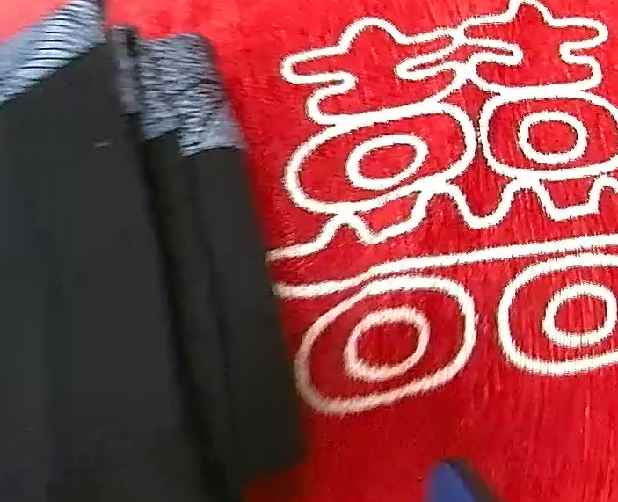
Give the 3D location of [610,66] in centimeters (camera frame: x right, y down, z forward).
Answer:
(14.3, -8.7, 21.3)

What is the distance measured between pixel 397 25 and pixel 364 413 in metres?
0.165

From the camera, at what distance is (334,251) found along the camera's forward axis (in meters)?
0.206

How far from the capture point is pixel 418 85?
21.8cm

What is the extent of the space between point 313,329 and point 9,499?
0.123 m

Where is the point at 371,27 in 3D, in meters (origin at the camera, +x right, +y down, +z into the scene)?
(0.031, -0.100, 0.229)

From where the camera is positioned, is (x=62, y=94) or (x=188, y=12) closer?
(x=62, y=94)

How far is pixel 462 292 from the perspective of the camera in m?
0.199

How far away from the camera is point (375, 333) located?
0.198m

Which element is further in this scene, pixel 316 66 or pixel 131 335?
pixel 316 66

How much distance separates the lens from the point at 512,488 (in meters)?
0.186

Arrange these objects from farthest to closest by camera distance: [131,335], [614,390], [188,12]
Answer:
[188,12] > [614,390] > [131,335]

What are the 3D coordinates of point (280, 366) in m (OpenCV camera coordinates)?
(-0.008, 0.036, 0.166)

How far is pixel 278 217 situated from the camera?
0.211 meters

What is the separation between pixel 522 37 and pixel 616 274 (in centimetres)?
11.0

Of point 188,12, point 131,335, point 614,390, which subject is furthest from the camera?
point 188,12

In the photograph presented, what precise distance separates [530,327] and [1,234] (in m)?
0.192

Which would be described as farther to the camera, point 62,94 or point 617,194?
point 617,194

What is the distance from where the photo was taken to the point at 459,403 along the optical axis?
192mm

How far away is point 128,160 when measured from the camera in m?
0.147

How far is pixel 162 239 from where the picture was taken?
0.148m

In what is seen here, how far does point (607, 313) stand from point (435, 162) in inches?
3.62

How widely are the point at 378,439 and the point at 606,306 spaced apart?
0.106m
